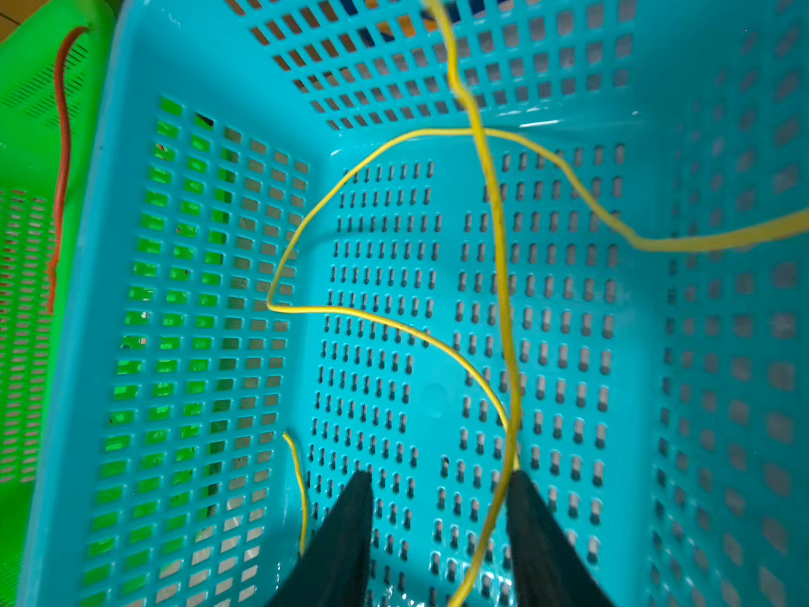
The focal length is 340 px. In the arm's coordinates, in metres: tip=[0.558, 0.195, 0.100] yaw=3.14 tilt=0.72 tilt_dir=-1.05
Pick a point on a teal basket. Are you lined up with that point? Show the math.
Teal basket: pixel (730, 435)
Spot straight below the gripper: (506, 438)
Offset right in the picture ≈ 0.072 m
Offset up in the picture ≈ 0.016 m
Picture right, in the arm's axes = (cos(yaw), sin(yaw)) = (cos(3.14), sin(3.14)) = (-1.000, 0.002)
Picture up, in the arm's axes = (-sin(yaw), cos(yaw)) = (-0.002, -1.000)
Move = offset right × picture right + offset up × picture up = 0.072 × (-1.000, 0.002) + 0.016 × (-0.002, -1.000) = (-0.072, -0.016) m
Target = tip + move = (0.558, 0.195) + (-0.072, -0.016) = (0.486, 0.179) m
Distance to move = √((-0.072)² + (-0.016)²) = 0.074 m
Lined up (within 0.02 m)? 0.074 ≥ 0.02, so no
